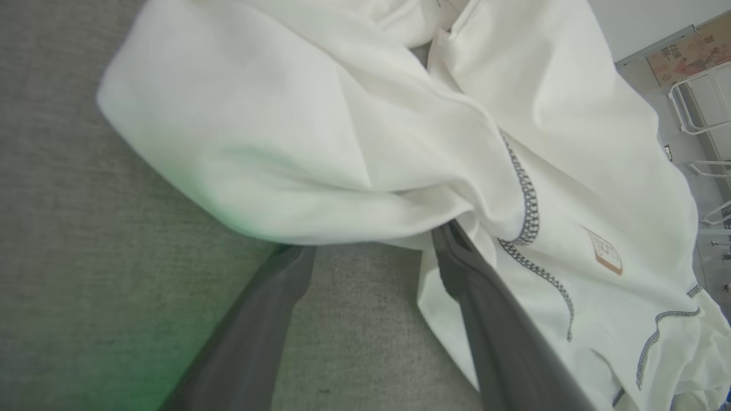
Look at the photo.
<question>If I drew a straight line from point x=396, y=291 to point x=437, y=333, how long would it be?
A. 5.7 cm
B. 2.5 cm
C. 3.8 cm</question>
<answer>B</answer>
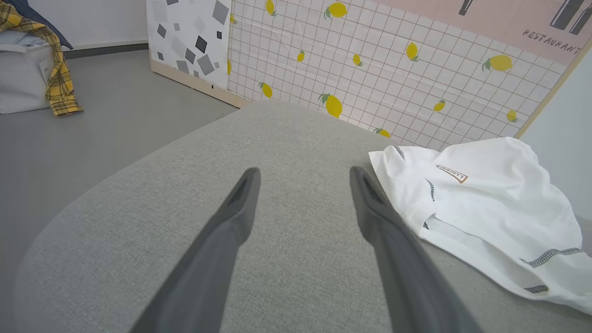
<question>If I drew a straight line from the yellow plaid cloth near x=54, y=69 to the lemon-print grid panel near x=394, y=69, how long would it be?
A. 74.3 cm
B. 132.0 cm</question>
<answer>B</answer>
